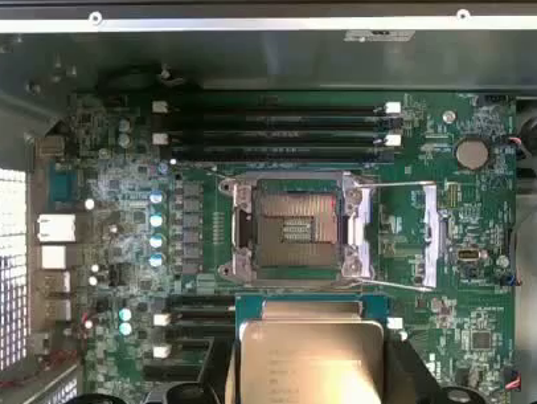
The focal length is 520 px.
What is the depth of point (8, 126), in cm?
25.6
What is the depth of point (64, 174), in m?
0.35
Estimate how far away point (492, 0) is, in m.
0.19
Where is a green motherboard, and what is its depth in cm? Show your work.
Pixel: (168, 174)
Edges: (79, 248), (506, 250)
Apparent span = sqrt((506 - 79)^2 + (250 - 248)^2) = 427 px
Physical span: about 28.2 cm
Distance = focal length * physical span / apparent span = 520 * 28.2 / 427 = 34.3 cm
